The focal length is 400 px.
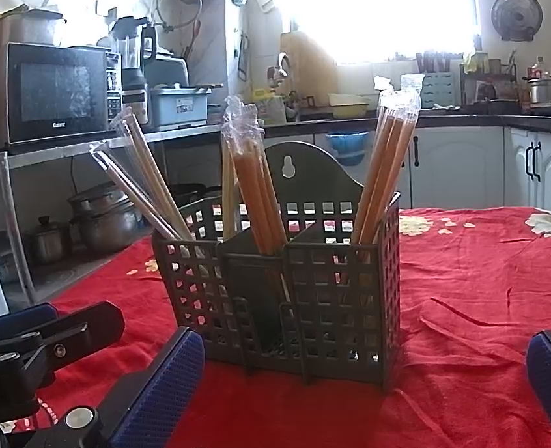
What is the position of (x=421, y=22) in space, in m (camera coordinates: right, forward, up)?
(0.774, 1.960, 1.159)

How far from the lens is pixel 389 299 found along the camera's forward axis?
25.4 centimetres

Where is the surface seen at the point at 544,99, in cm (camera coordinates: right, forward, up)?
(102.1, 124.7, 49.9)

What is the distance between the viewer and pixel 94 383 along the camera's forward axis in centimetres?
28.9

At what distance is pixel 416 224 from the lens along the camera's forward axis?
1.777ft

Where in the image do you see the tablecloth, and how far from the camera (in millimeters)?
(499, 330), 261 millimeters

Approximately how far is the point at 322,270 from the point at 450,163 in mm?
1487

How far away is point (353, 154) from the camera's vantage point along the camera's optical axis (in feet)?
5.278

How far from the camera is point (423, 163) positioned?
1.570 m

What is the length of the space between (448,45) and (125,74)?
169.0cm

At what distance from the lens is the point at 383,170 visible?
196 mm

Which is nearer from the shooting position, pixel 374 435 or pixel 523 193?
pixel 374 435

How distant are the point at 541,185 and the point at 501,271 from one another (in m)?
0.871

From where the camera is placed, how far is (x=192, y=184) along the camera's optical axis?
1827mm

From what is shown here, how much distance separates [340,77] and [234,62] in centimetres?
60.9

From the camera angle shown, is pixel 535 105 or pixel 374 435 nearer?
pixel 374 435

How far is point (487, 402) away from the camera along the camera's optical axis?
198mm

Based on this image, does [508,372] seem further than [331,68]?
No
